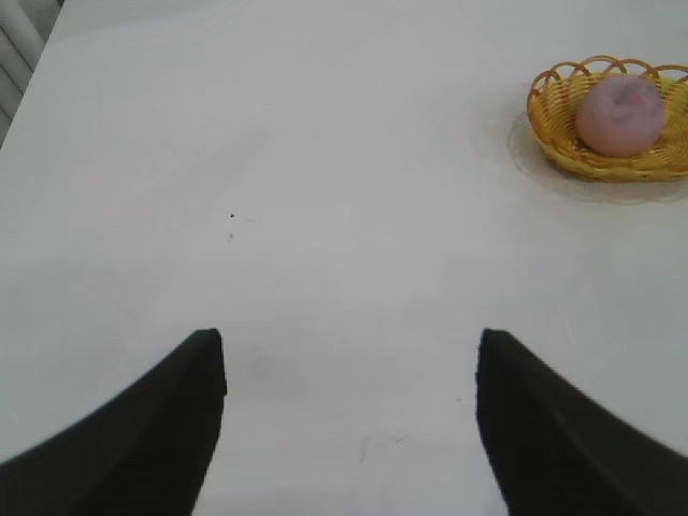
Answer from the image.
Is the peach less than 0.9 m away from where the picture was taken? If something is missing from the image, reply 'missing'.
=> yes
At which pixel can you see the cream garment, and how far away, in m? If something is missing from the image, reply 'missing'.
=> missing
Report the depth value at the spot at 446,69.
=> It's 0.479 m away.
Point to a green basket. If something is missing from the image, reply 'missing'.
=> missing
